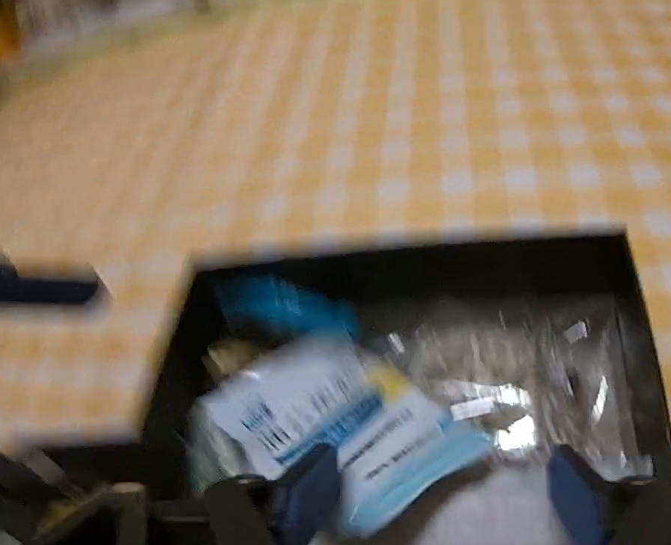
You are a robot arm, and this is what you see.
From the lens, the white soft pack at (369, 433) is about 17.9 centimetres away.
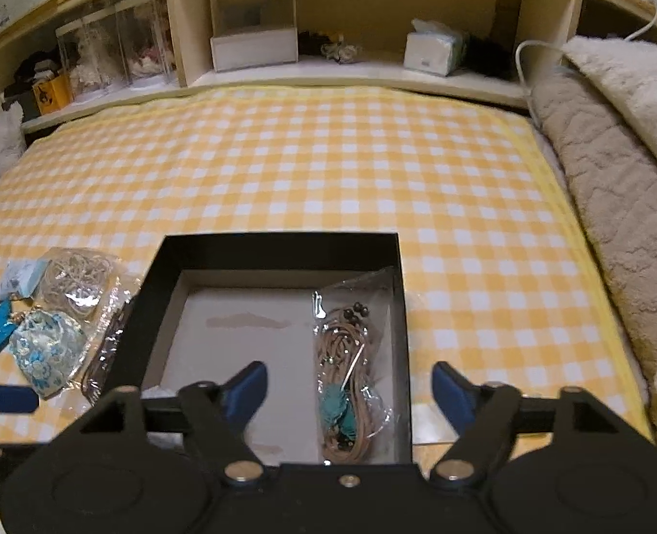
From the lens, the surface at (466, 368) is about 26.9 centimetres away.
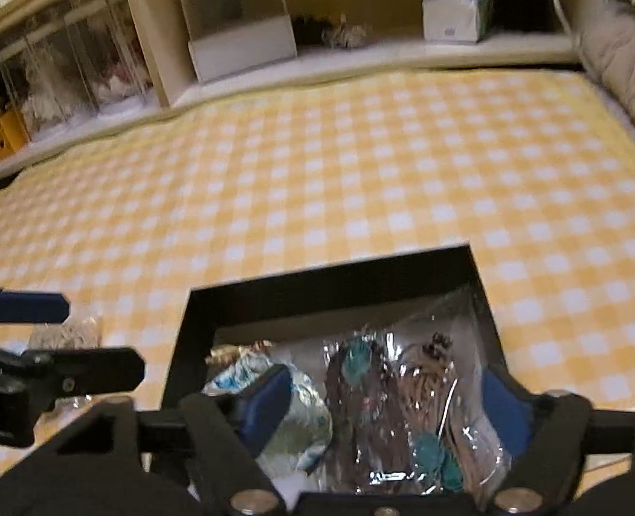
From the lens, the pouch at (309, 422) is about 25.4 centimetres away.
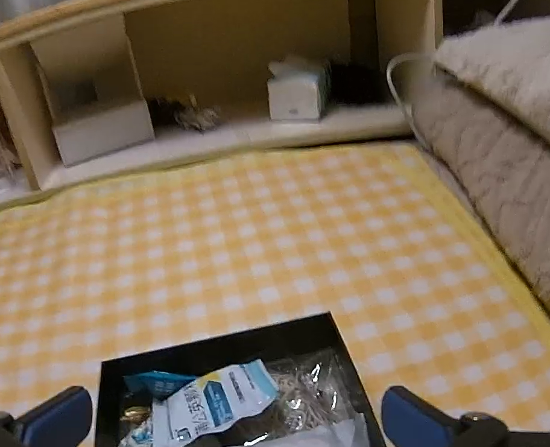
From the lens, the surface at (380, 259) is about 50.5 centimetres away.
